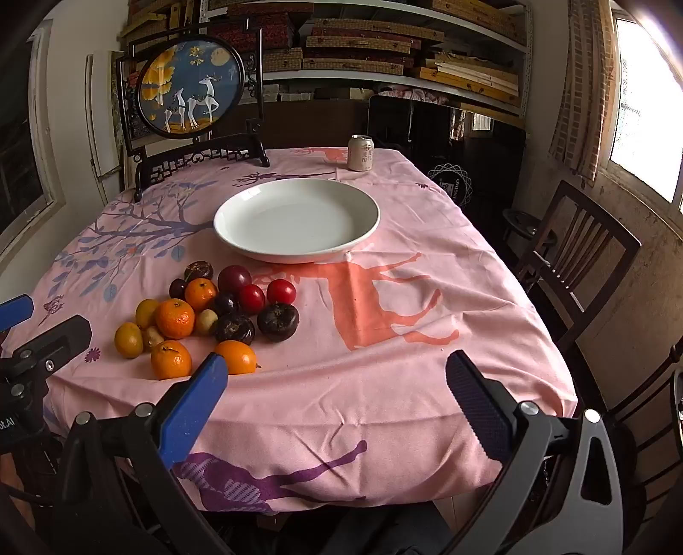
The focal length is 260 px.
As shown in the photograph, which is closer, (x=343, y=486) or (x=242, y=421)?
(x=343, y=486)

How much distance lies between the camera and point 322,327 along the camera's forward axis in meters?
0.27

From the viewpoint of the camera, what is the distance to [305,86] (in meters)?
1.19

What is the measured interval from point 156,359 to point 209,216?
31.6 cm

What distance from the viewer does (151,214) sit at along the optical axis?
45.7 cm

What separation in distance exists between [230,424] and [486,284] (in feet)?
1.09

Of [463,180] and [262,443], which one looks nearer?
[262,443]

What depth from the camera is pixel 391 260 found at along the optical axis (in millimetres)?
349

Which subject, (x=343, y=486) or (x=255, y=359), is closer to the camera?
(x=343, y=486)

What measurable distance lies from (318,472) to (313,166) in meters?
0.66

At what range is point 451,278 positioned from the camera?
0.32m

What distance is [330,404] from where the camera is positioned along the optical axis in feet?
0.64

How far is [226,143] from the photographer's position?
2.034 ft

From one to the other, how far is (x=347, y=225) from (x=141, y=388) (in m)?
0.35

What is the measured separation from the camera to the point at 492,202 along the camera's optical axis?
4.358ft

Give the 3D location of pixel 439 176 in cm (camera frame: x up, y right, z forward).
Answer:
(55.4, 55.2, 127.5)

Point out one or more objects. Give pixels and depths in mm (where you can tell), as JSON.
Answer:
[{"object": "orange", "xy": [239, 357], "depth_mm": 203}, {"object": "empty white plate", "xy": [297, 220], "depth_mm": 413}, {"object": "wooden chair", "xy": [576, 261]}, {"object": "dark stand", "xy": [190, 86], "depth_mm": 465}]

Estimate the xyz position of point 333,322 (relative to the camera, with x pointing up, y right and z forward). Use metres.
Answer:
(-0.046, -0.004, 0.271)
